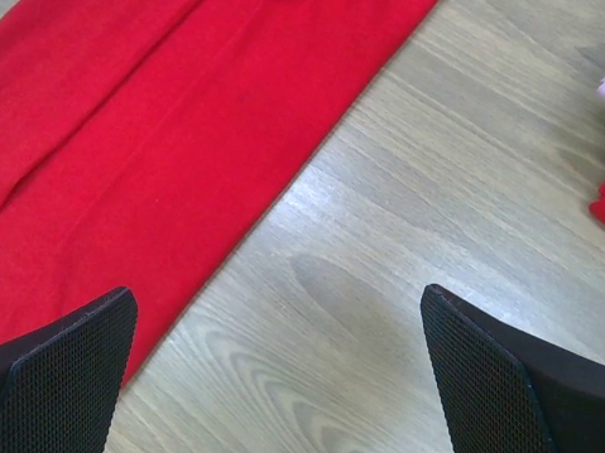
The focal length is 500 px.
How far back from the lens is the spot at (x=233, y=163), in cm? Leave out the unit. 31
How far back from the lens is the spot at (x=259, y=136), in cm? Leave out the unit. 31
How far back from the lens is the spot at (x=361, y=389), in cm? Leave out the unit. 28
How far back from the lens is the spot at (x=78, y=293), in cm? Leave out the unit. 31
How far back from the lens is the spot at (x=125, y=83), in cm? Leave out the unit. 33
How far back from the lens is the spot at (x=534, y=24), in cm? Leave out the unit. 30
